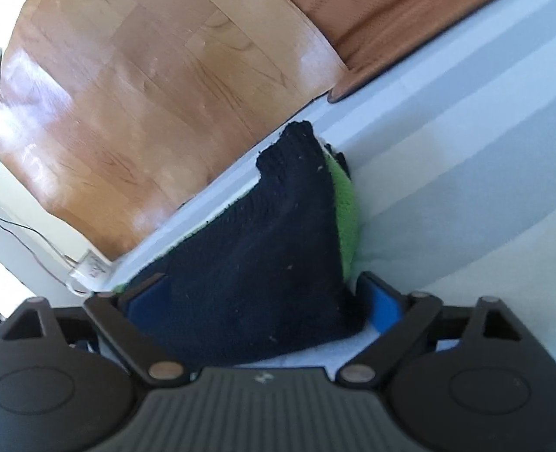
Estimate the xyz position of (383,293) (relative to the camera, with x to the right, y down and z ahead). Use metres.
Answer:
(0.038, 0.024, 0.110)

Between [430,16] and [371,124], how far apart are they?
0.232m

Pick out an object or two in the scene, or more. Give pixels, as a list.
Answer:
- garment (269, 234)

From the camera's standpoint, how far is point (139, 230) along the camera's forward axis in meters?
0.735

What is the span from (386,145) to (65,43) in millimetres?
605

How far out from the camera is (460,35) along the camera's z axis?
0.259 metres

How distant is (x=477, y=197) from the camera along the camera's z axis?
143mm

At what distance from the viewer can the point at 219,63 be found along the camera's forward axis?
0.487 meters

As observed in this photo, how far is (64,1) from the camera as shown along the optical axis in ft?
1.294

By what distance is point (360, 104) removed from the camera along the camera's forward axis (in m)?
0.333

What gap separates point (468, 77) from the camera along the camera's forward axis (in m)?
0.208

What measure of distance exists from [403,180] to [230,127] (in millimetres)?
427

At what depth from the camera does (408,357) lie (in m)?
0.069

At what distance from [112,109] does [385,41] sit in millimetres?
504

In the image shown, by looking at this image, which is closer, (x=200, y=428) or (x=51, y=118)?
(x=200, y=428)

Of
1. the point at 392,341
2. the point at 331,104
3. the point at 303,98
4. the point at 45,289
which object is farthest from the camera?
the point at 45,289

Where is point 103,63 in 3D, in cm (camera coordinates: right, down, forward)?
(-32.2, -29.8, 48.0)

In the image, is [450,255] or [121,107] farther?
[121,107]
